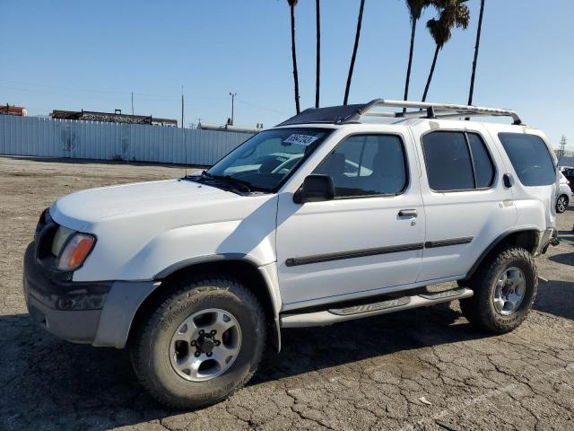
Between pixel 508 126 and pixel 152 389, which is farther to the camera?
pixel 508 126

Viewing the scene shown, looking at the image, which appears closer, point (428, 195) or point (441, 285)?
point (428, 195)

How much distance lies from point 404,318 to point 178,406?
278cm

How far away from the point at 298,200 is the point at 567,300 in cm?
450

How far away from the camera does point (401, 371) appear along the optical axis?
3725mm

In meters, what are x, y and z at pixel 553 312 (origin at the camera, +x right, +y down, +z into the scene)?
(3.08, 1.11, 5.36)

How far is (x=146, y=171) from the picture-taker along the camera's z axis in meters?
22.9

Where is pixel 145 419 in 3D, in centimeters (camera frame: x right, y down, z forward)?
(-89, 128, 291)

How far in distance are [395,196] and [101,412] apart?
2.59 m

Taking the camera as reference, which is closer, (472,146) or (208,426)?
(208,426)

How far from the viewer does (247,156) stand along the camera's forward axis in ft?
13.5

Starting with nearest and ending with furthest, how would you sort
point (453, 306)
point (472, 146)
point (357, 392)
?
1. point (357, 392)
2. point (472, 146)
3. point (453, 306)

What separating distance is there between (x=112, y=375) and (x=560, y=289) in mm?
5780

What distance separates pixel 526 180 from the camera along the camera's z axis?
4586mm

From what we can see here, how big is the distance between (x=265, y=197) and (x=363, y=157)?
1007mm

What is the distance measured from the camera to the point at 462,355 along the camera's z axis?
408 cm

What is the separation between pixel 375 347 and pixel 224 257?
191 centimetres

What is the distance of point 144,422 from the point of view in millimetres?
2887

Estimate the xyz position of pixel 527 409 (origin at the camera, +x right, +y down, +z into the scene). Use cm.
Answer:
(168, 135, 324)

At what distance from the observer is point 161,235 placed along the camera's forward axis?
2809 millimetres

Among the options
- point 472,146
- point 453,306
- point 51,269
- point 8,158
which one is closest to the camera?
point 51,269

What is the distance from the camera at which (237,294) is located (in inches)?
120

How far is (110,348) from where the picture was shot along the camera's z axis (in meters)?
3.82
